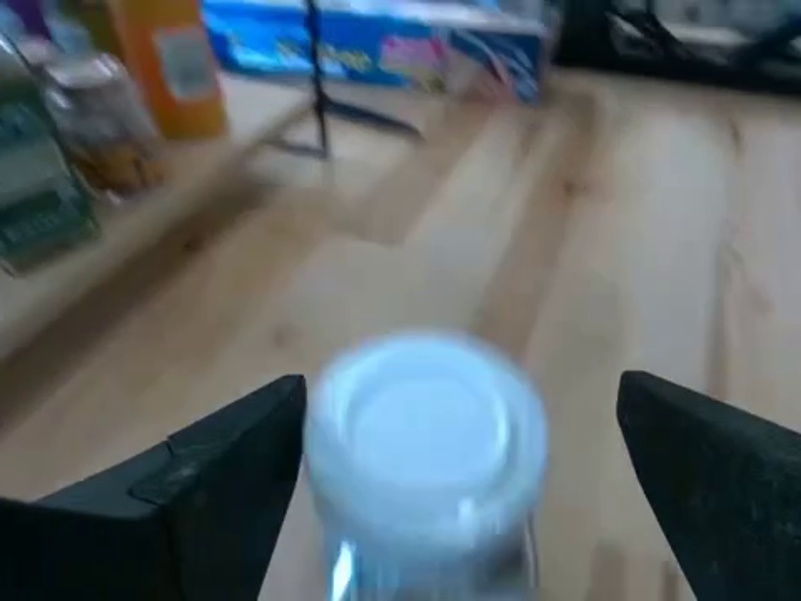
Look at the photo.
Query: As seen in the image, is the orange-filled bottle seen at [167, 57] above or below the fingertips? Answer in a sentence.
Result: The orange-filled bottle seen at [167, 57] appears above the fingertips in the image.
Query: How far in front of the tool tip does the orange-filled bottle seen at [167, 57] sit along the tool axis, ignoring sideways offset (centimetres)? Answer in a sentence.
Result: Along where the gripper points, the separation between its tips and the orange-filled bottle seen at [167, 57] is 21.3 cm.
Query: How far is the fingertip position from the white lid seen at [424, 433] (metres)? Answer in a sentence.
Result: The Euclidean distance from the gripper fingertips to the white lid seen at [424, 433] is 0.014 m.
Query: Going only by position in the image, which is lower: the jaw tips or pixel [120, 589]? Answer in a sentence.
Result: In the image, pixel [120, 589] appears lower than the jaw tips.
